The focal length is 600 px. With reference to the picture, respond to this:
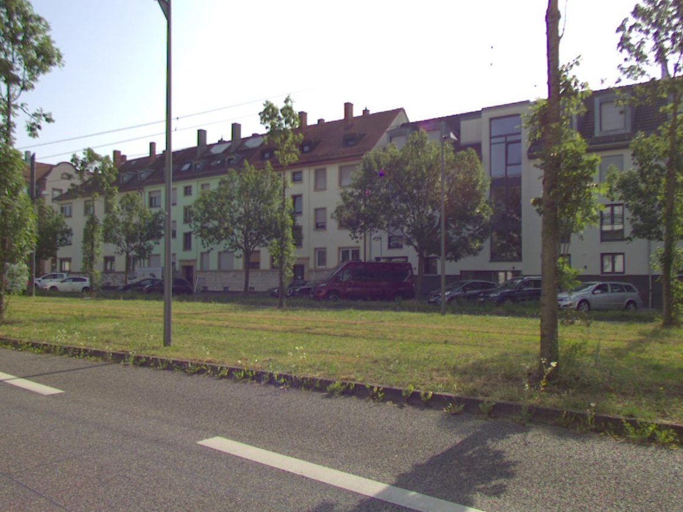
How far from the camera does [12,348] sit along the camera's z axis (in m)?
11.1

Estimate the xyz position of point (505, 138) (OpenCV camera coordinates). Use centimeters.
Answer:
(1067, -747, 4029)

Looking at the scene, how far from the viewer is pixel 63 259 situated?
67313 millimetres

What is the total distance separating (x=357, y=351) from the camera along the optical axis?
32.5ft

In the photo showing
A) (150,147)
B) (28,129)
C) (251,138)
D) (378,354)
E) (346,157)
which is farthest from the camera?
(150,147)

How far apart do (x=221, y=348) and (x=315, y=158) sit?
130ft

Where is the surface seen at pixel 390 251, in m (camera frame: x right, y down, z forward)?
(3.54, -0.28, 44.33)

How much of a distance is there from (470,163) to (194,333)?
22.0 meters

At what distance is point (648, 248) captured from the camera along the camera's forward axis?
3551 centimetres

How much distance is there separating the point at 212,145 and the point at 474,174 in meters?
38.4

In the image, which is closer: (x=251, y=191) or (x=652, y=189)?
(x=652, y=189)

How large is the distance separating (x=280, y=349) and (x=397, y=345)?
2.20 m

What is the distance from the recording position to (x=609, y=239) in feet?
121

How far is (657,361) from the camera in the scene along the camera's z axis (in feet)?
30.0

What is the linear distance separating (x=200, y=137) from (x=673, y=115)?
166 feet

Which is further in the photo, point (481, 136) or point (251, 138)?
point (251, 138)

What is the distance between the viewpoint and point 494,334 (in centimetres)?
1356

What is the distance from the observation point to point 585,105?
7.05 metres

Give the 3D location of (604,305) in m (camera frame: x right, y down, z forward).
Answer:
(11.42, 2.11, 27.16)

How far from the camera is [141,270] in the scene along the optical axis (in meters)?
55.3

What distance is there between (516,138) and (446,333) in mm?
34852

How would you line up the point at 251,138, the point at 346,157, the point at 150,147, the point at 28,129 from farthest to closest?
the point at 150,147, the point at 251,138, the point at 346,157, the point at 28,129

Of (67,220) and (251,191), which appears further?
(67,220)
